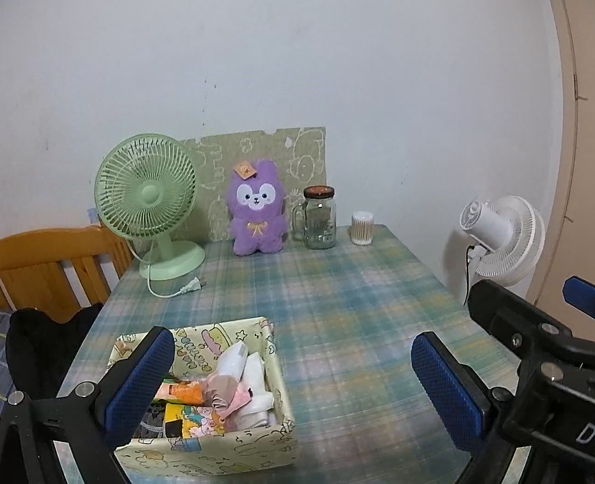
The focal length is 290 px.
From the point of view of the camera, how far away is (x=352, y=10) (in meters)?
0.553

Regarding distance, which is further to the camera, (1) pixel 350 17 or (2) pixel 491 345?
(1) pixel 350 17

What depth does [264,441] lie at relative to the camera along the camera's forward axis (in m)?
0.196

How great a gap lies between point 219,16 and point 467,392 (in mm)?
783

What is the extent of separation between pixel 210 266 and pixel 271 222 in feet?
0.579

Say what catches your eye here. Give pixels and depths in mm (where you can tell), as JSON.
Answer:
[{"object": "purple plush toy", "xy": [258, 215], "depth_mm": 651}, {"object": "table", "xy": [335, 295], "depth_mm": 524}, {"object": "green fan", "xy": [147, 197], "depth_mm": 473}, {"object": "patterned fabric box", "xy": [214, 448], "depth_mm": 186}, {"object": "glass jar", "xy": [319, 220]}]

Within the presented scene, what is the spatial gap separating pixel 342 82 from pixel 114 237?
2.390 feet

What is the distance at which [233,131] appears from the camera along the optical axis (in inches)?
25.80

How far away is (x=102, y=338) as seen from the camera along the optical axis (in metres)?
0.415

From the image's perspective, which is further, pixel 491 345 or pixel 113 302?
pixel 113 302

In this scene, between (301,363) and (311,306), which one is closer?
(301,363)

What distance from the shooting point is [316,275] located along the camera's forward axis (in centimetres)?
58.6

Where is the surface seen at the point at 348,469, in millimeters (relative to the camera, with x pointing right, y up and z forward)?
(56, -242, 231)

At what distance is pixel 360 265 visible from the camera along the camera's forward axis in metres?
0.615

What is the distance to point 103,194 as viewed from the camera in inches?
17.34

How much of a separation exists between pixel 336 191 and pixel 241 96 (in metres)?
0.355

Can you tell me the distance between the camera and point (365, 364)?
0.369 meters

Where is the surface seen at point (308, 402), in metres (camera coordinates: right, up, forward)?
(0.015, -0.201, 0.319)
